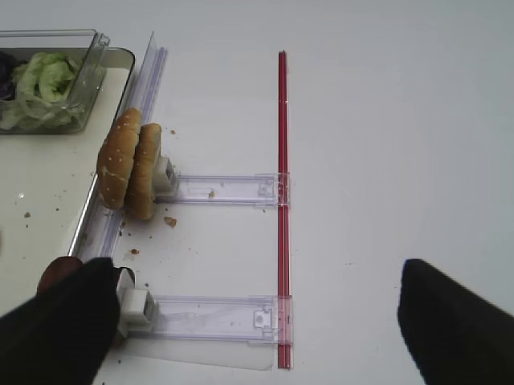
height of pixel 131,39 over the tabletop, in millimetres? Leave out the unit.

0

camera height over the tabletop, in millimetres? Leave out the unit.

332

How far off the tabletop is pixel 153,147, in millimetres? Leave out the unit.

75

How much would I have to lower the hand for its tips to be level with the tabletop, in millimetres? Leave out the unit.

216

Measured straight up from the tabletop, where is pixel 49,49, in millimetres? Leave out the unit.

31

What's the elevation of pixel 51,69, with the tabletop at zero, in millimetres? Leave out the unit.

49

